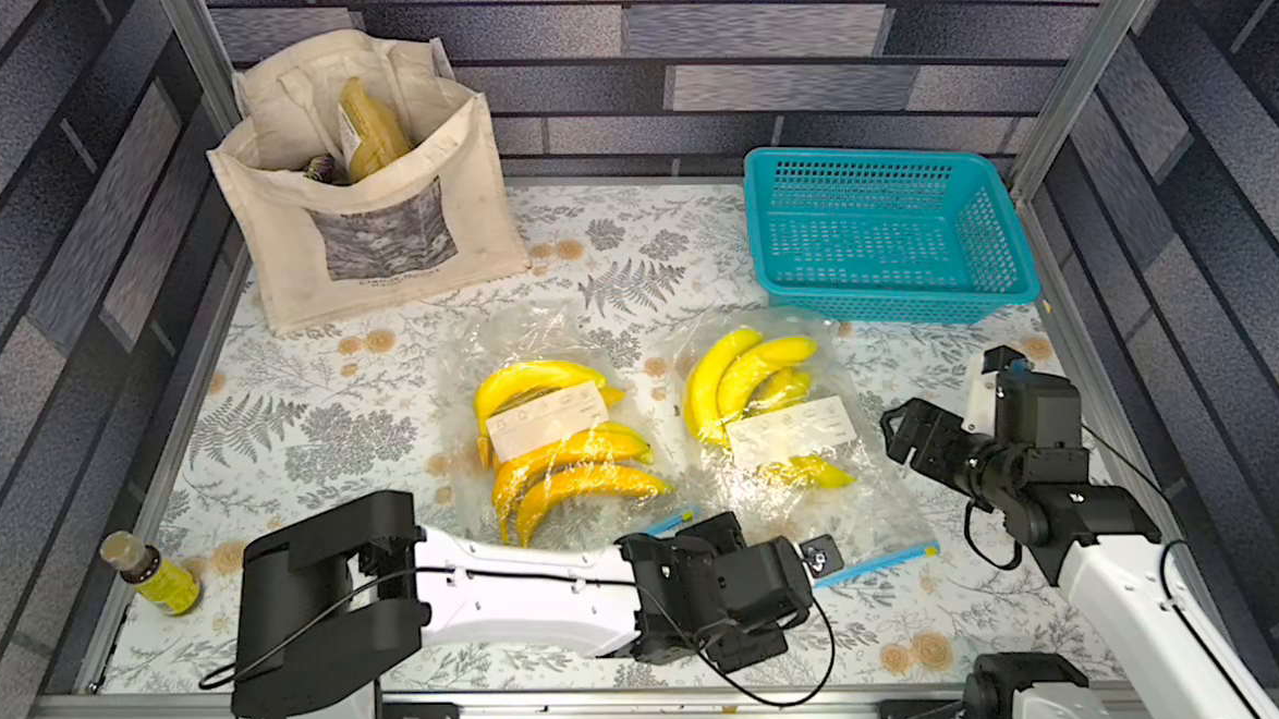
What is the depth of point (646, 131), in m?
1.209
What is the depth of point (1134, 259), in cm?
101.4
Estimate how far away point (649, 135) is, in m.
1.215
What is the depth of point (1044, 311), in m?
1.106
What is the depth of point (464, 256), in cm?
104.4
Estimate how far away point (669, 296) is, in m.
1.096
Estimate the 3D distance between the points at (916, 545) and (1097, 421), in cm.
32.8
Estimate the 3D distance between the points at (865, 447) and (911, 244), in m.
0.364
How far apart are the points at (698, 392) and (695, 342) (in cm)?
6.5
